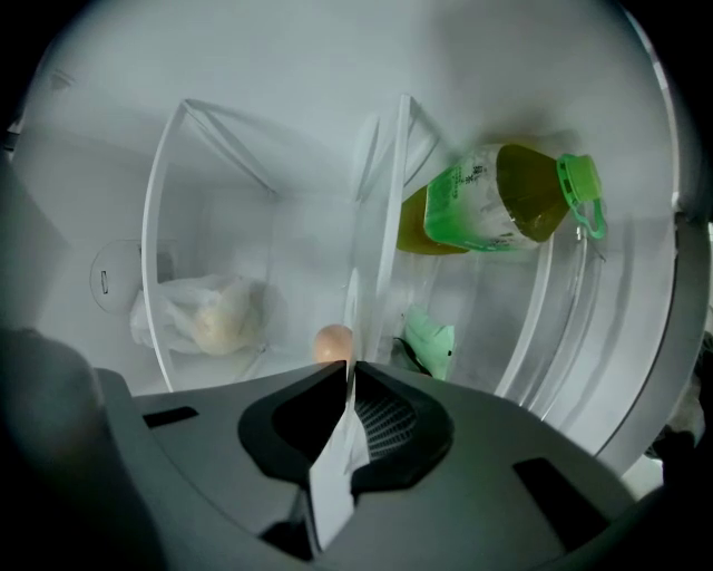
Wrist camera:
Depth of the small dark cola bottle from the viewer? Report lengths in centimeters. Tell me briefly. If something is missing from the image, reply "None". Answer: None
Where in the image do you see a plastic bag, and how far from the camera (in centimeters)? If something is missing from the image, reply "None". Answer: (x=212, y=319), 21.9 cm
How far does the camera sit from the green packet? Report lengths in centimeters. Tell me briefly. If something is missing from the image, reply "None". Answer: Close to 27.8 cm.
Give the depth of the green bottle relative to the camera. Report lengths in centimeters. Tell me briefly. If something is missing from the image, reply "None". Answer: It's about 10.1 cm away.
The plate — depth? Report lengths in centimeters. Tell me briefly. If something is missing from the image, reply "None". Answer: None
